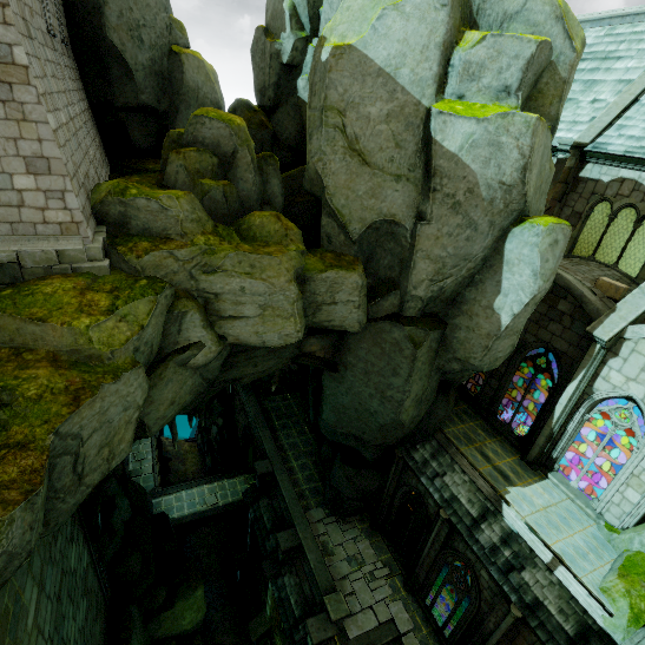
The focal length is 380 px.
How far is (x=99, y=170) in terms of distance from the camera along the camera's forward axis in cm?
1458

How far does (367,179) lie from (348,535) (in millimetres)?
17601

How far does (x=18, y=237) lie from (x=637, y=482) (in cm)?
1937

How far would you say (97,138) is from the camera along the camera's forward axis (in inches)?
660

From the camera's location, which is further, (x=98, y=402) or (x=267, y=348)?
(x=267, y=348)

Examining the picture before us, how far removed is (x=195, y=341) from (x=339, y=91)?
864cm

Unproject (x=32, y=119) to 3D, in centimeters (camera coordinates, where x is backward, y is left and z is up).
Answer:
(-806, 639, 446)

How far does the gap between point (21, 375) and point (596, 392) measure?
16743 mm

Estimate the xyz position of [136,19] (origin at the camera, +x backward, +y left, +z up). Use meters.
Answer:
(-15.16, 7.62, 12.34)

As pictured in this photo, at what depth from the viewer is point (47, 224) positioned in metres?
8.80

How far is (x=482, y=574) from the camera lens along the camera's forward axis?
14.0 meters

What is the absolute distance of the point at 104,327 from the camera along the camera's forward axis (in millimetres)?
7801

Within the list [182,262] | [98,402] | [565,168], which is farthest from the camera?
[565,168]

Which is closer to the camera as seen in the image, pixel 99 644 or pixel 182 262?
pixel 182 262

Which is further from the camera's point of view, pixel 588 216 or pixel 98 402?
pixel 588 216

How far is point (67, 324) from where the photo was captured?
749 cm

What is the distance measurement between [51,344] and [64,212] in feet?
11.5

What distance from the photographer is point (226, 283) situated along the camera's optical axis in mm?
10576

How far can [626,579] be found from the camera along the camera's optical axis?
1168 centimetres

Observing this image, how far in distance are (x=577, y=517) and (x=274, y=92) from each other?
2273 cm

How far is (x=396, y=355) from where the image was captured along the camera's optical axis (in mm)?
13211

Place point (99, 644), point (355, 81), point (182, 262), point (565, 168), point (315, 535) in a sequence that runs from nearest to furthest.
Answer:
point (182, 262)
point (355, 81)
point (99, 644)
point (565, 168)
point (315, 535)

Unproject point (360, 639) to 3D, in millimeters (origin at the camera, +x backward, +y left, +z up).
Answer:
(-16004, -1560, -13478)
